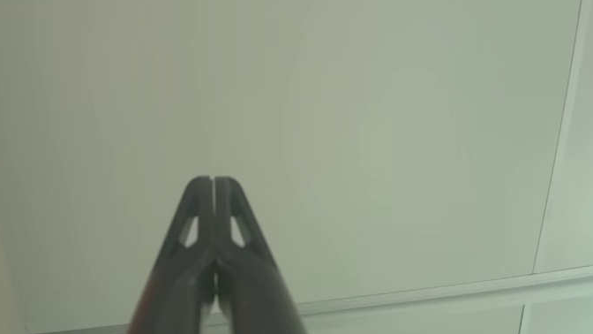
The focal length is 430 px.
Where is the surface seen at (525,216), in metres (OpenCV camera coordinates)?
(0.417, 0.089, 0.871)

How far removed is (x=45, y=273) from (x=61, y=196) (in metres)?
0.152

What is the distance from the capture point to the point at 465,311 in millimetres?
931

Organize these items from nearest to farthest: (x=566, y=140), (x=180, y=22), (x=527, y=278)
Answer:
(x=180, y=22), (x=566, y=140), (x=527, y=278)

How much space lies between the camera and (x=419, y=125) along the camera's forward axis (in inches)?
30.12

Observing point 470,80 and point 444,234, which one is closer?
point 470,80

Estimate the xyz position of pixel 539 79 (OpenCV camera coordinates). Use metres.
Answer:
(0.395, -0.146, 0.774)

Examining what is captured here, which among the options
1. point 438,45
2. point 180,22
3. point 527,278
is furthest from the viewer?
point 527,278

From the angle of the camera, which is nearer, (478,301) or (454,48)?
(454,48)

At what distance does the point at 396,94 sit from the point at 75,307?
67.3cm

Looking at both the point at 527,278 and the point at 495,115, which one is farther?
the point at 527,278

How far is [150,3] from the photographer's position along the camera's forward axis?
0.608 metres

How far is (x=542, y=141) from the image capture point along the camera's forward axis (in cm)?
82.0

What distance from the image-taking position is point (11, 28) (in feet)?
1.851

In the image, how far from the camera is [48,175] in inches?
25.36

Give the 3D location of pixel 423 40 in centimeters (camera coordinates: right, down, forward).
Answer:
(19.6, -20.0, 71.5)

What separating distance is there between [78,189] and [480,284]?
30.49 inches

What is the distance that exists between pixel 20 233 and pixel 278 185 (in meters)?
0.445

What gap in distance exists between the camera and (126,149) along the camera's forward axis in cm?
66.5

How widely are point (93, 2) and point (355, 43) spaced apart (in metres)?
0.405

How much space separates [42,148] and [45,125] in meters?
0.038

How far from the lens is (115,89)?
0.632 metres

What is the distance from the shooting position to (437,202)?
2.703ft
